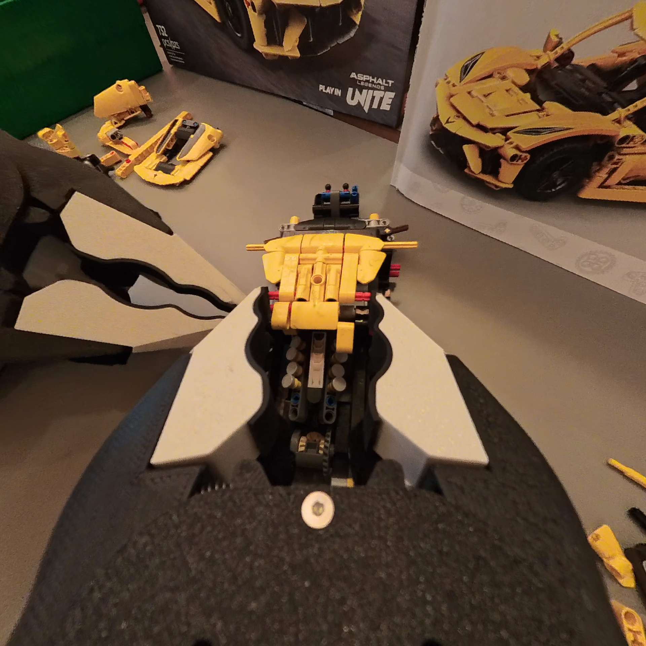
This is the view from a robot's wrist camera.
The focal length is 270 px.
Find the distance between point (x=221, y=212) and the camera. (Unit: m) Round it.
The depth is 0.27 metres.
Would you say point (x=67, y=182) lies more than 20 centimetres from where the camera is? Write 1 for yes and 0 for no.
0
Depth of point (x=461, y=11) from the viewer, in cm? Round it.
15 centimetres, roughly.
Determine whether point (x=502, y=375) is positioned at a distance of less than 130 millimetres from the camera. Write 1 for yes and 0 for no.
0
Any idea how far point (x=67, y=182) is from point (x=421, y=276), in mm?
The distance is about 216 millimetres.
